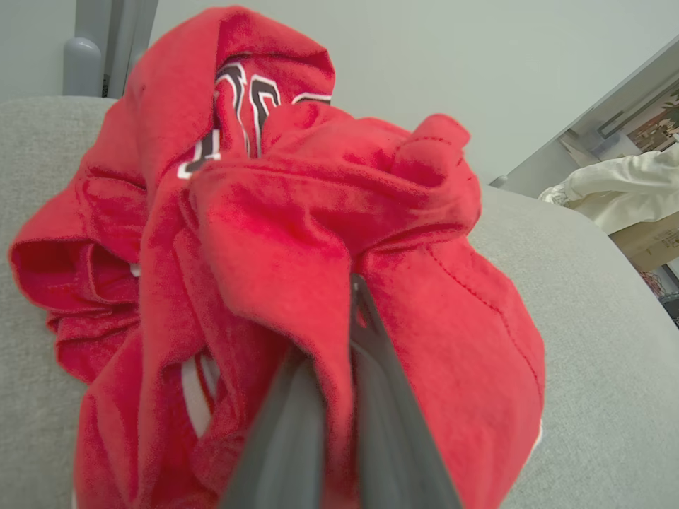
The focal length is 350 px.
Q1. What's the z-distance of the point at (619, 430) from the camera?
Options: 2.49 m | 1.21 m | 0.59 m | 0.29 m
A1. 0.29 m

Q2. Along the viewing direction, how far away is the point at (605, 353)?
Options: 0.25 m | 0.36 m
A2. 0.36 m

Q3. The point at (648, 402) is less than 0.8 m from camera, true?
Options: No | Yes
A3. Yes

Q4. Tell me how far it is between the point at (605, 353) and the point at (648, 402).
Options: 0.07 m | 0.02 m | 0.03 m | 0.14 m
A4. 0.07 m

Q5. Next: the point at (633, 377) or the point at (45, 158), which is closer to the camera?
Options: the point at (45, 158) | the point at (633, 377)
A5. the point at (45, 158)

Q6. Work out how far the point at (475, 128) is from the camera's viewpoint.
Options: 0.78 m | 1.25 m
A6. 0.78 m

